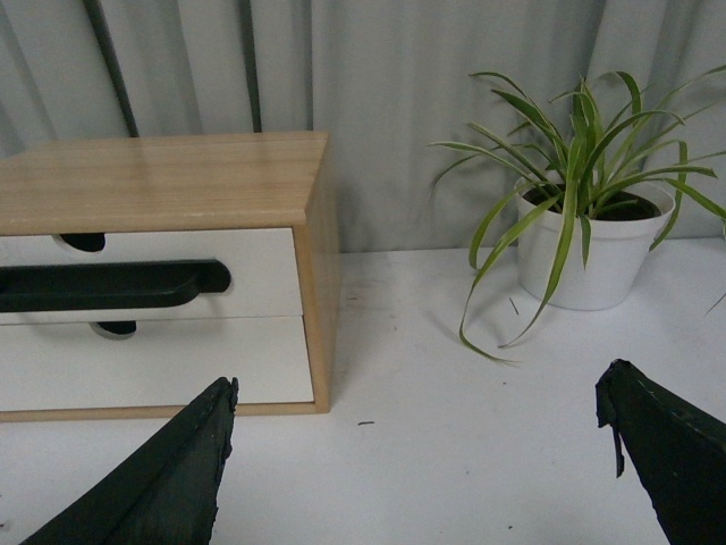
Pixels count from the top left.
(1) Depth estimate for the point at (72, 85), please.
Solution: 55.2 cm.
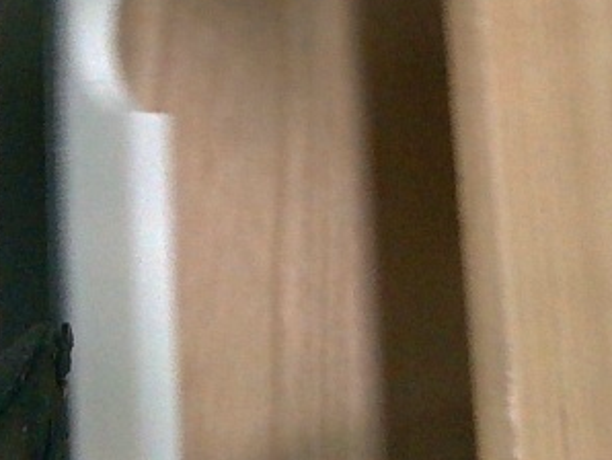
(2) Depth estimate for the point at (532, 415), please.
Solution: 23.7 cm.
